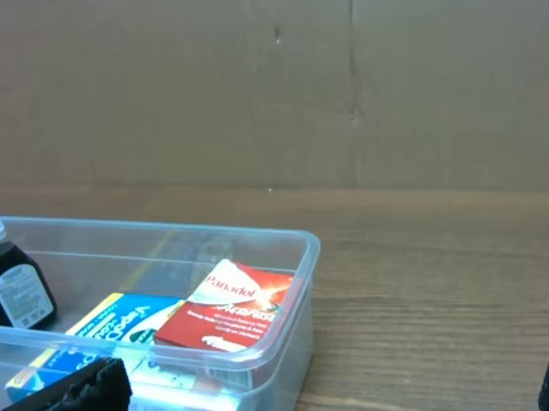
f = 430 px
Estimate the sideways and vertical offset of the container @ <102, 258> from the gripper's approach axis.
Move 20 cm to the left and 11 cm down.

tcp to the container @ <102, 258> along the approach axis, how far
Approx. 26 cm.

